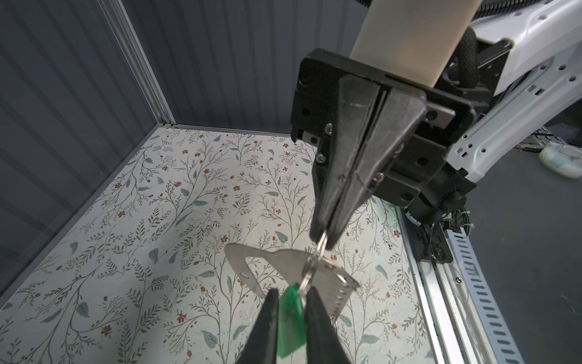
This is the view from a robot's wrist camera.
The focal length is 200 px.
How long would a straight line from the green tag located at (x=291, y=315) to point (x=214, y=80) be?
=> 26.7 inches
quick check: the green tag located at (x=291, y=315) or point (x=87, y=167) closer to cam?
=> the green tag located at (x=291, y=315)
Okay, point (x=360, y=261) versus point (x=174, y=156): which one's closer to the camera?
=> point (x=360, y=261)
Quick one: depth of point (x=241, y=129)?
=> 29.1 inches
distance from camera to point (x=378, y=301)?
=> 13.9 inches
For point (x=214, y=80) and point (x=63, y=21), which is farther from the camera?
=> point (x=214, y=80)
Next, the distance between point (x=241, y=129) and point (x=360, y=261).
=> 22.2 inches
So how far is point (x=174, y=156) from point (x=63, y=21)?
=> 12.8 inches
